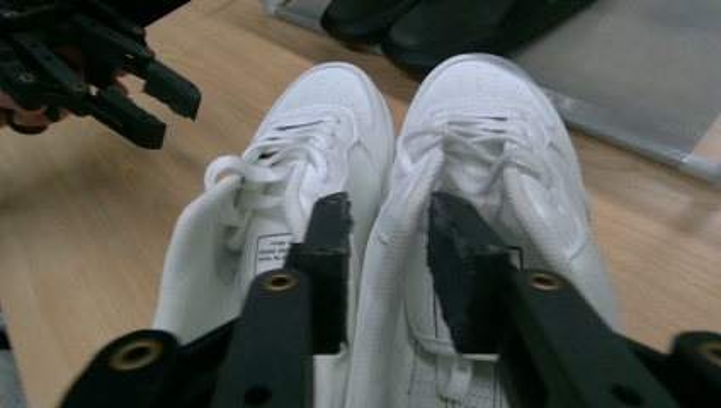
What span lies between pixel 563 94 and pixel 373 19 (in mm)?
172

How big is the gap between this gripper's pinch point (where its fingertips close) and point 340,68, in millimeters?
177

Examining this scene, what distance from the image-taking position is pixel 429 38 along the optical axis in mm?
293

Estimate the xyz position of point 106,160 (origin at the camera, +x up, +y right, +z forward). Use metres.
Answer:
(0.041, -0.239, 0.347)

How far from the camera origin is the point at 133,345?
5.8 cm

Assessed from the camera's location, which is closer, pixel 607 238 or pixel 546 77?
pixel 607 238

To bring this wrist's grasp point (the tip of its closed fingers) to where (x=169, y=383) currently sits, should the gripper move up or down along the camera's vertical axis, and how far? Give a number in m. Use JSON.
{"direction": "down", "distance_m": 0.020}

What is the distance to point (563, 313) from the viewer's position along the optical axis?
2.47 inches

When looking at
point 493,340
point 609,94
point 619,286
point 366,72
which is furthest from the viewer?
point 366,72

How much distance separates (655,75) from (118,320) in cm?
40.9

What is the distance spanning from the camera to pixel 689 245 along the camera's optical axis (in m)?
0.20

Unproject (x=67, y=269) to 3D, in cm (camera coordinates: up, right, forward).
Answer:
(-5.0, -22.0, 27.6)

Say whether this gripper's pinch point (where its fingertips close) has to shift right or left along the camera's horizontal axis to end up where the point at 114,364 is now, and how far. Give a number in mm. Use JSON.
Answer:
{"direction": "left", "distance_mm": 45}

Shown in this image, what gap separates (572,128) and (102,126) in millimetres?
435

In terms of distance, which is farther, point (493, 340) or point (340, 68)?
point (340, 68)

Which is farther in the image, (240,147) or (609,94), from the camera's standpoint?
(240,147)

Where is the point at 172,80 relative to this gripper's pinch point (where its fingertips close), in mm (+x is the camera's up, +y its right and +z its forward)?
(88, -132, 131)

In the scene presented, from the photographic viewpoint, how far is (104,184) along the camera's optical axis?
0.33 meters

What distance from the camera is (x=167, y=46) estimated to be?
1.515ft

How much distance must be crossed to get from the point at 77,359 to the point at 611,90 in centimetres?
40.1

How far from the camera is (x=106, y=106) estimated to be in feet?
0.71

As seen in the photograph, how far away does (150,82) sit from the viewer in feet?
0.81

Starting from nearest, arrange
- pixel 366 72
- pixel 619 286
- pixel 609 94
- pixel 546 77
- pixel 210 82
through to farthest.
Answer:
1. pixel 619 286
2. pixel 609 94
3. pixel 546 77
4. pixel 366 72
5. pixel 210 82

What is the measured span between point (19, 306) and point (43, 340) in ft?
0.14

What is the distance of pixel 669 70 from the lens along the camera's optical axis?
10.42 inches

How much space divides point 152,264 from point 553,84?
32.4 centimetres

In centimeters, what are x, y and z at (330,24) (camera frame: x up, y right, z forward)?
(16.8, -2.7, 34.5)
